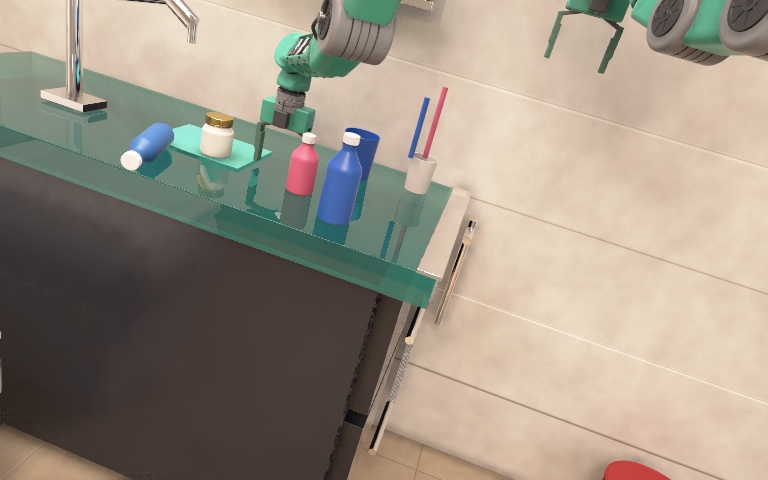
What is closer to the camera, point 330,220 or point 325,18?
point 325,18

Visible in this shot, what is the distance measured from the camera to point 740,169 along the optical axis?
50.42 inches

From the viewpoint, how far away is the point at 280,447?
1246 millimetres

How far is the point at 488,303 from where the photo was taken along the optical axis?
1.575 meters

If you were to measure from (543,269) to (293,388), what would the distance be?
2.525 feet

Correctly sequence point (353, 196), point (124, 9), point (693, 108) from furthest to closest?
point (124, 9)
point (693, 108)
point (353, 196)

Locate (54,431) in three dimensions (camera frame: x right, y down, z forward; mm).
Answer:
(-896, 521, 1434)

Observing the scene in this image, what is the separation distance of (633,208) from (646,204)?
0.032 metres

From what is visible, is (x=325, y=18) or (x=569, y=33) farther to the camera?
(x=569, y=33)

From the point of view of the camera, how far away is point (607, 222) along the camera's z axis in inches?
55.26

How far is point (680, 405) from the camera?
1542 mm

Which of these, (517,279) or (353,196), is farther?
(517,279)

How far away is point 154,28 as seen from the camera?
1519 millimetres

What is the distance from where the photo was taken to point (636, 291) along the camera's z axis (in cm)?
145.2

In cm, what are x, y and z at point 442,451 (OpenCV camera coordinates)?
(20.2, 73.0, 182.0)

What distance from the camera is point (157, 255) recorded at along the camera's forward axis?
112.8cm

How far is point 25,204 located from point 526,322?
1.321 meters

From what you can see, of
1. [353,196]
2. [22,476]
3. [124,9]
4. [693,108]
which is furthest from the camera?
[124,9]

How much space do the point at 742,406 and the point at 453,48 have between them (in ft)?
4.219

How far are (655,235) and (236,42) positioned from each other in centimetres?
125.2

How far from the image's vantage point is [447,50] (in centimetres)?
134.6

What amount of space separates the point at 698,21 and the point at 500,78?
675 millimetres

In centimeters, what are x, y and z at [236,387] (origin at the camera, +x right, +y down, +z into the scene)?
(-33.9, 33.9, 121.0)
